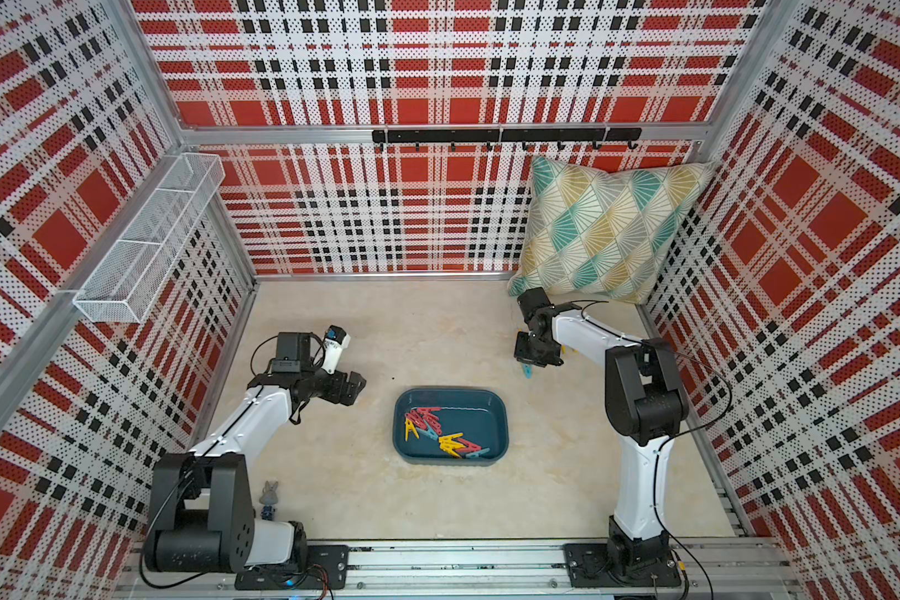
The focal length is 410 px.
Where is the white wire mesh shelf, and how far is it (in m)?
(126, 282), 0.705 m
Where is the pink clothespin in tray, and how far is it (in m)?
(422, 417), 0.934 m
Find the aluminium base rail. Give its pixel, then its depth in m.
(414, 590), 0.735 m
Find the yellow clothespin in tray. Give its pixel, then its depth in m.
(448, 443), 0.897 m
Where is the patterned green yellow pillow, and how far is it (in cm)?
(594, 234), 96.4 cm
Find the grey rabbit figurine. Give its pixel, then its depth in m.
(269, 497), 0.814 m
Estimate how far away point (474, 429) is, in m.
0.923
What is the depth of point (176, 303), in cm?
93.0
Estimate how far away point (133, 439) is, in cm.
78.4
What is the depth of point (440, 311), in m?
1.154
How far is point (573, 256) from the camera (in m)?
1.016
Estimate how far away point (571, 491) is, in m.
0.845
